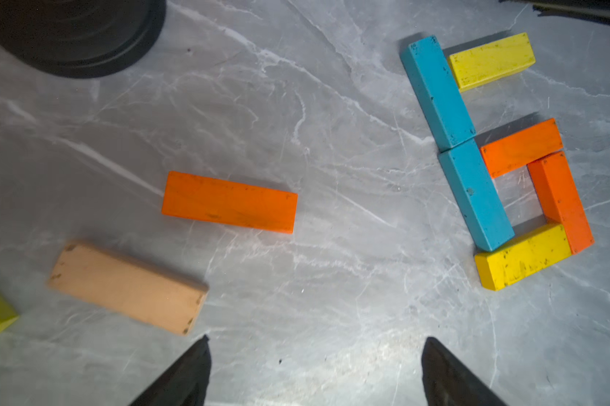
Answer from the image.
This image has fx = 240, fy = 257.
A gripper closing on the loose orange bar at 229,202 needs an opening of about 1.1 inches.
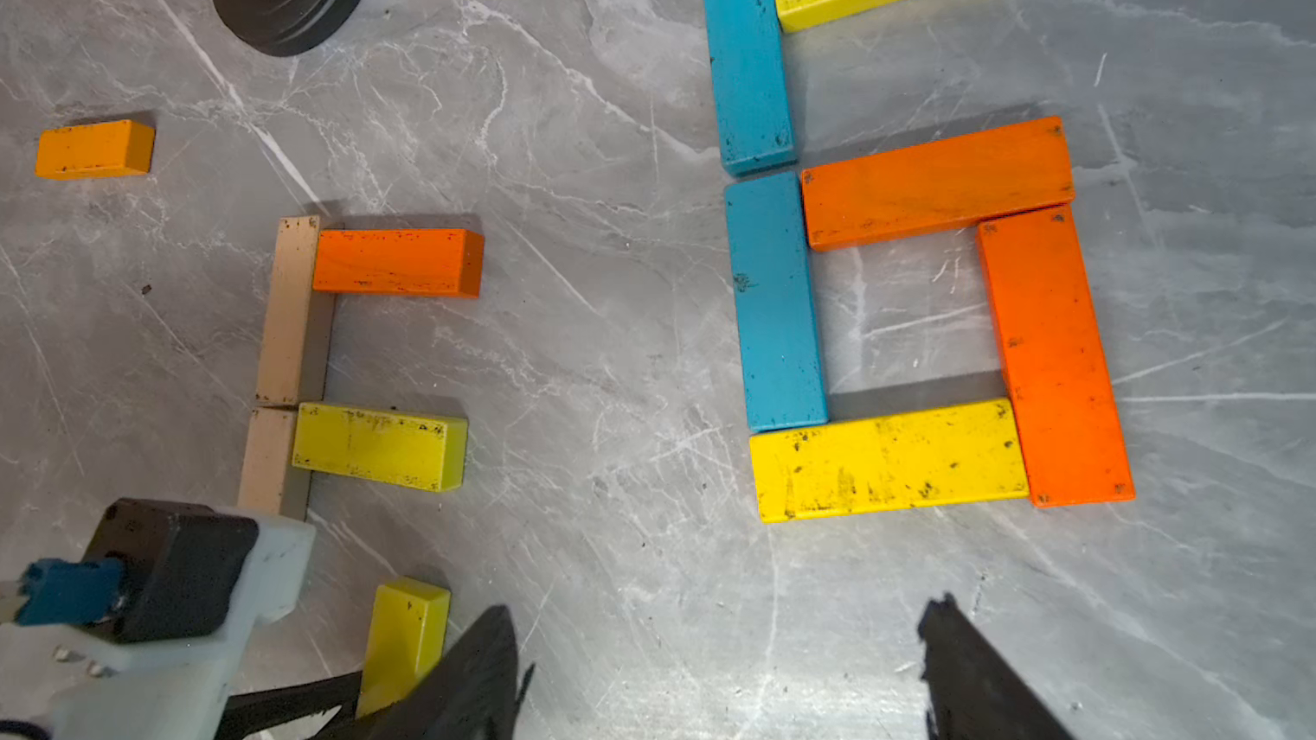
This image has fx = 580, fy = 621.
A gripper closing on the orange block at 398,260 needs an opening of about 1.2 inches.
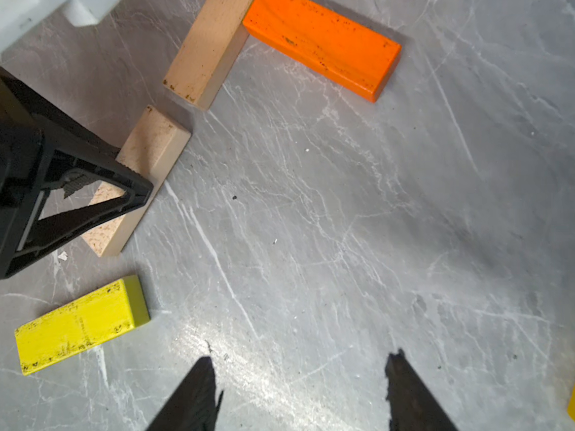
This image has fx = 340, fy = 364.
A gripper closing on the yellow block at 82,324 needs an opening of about 1.2 inches.
